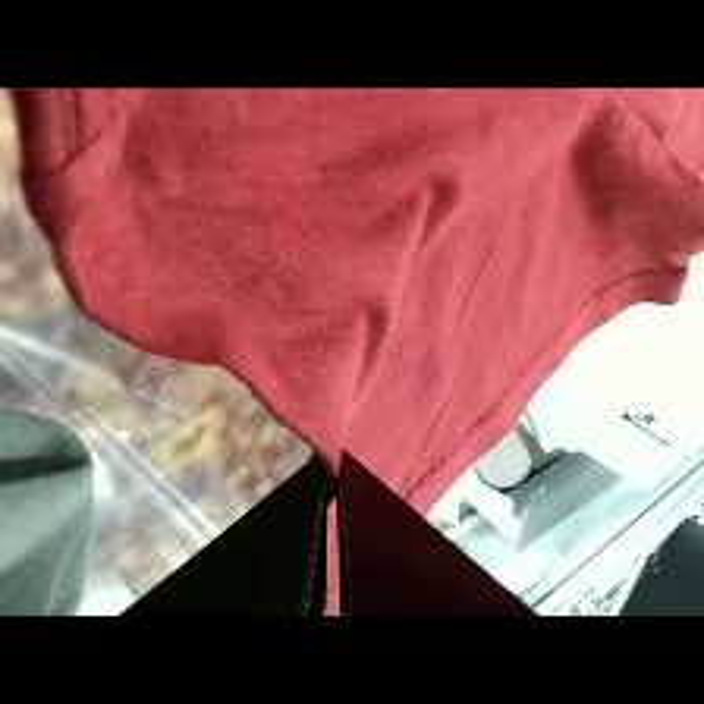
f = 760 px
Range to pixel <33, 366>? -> 13.3 cm
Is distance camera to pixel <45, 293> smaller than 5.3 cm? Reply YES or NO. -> NO
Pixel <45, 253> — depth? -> 12.5 cm
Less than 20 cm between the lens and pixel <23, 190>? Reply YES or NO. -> YES
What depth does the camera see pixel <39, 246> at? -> 12.4 cm
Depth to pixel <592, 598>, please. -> 56.9 cm
